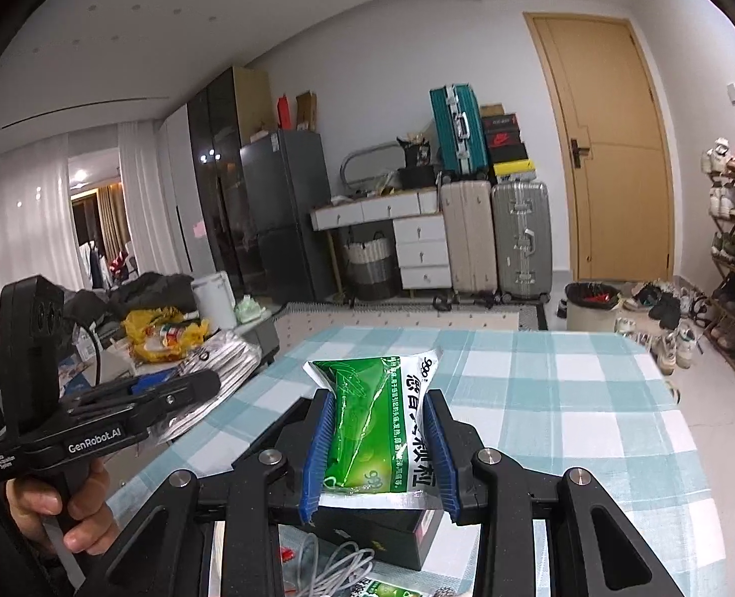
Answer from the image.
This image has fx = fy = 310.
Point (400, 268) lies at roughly 2.10 m from the camera.
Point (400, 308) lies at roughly 2.05 m from the camera.
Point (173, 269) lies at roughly 3.21 m from the camera.
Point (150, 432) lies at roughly 0.15 m from the camera.
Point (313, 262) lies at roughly 2.42 m from the camera.
